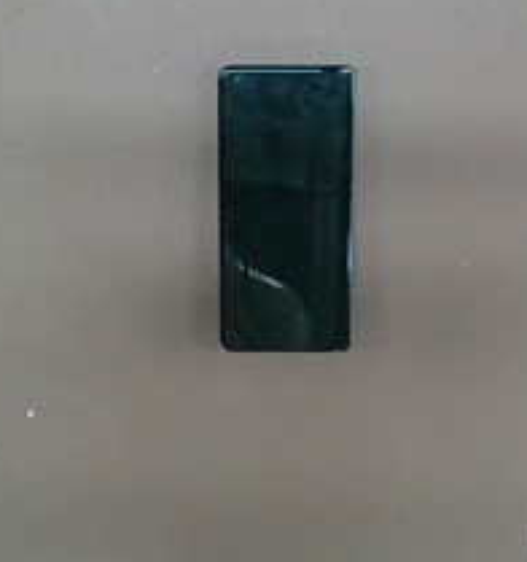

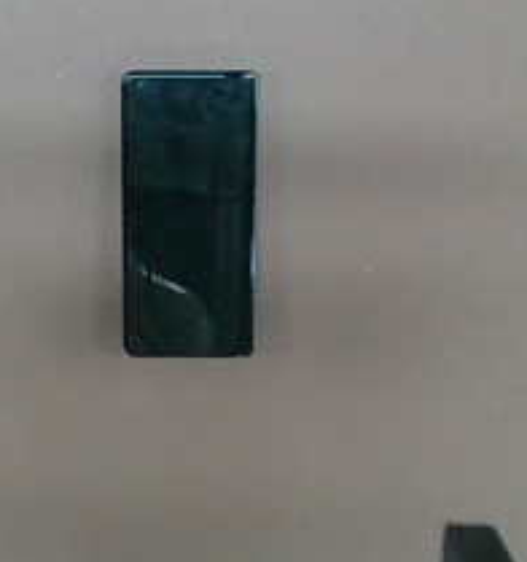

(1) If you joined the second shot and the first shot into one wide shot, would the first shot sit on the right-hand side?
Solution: No.
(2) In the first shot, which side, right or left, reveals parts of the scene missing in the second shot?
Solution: Left.
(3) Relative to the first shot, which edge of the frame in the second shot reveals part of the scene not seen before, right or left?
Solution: Right.
